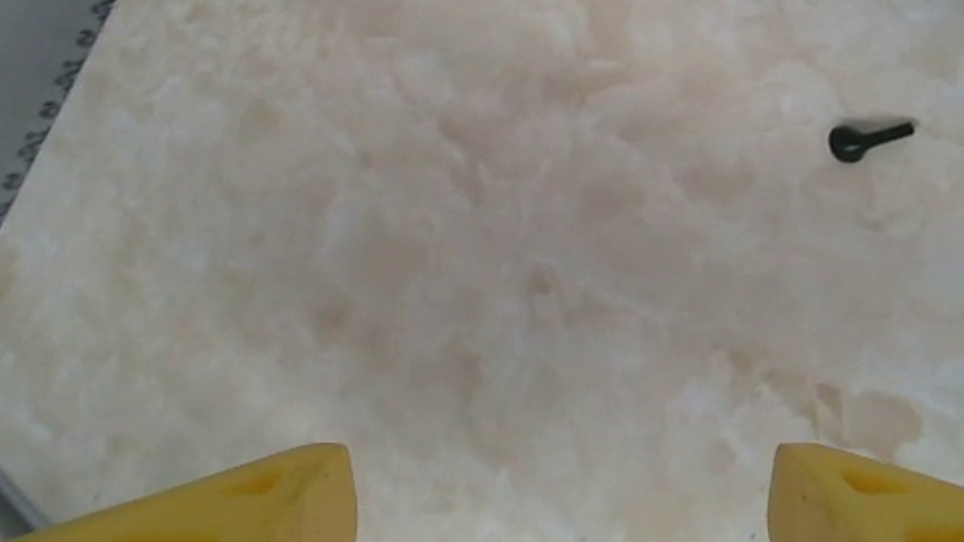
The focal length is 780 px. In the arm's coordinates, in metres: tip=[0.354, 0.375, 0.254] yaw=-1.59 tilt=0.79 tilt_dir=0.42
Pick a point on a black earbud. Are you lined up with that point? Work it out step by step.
Black earbud: at (869, 137)
Where the gripper would land if lowered straight down: (796, 414)
Gap right in the image ≈ 0.037 m
Gap up in the image ≈ 0.108 m
Image right, in the arm's axes = (cos(yaw), sin(yaw)) = (cos(-1.59), sin(-1.59)) = (-0.019, -1.000)
Image up, in the arm's axes = (-sin(yaw), cos(yaw)) = (1.000, -0.019)
Move = gap right × image right + gap up × image up = 0.037 × (-0.019, -1.000) + 0.108 × (1.000, -0.019) = (0.107, -0.039) m
Target = tip + move = (0.354, 0.375) + (0.107, -0.039) = (0.461, 0.336) m
Length of the move = √(0.107² + (-0.039)²) = 0.114 m
Lined up (within 0.02 m)? 0.114 ≥ 0.02, so no
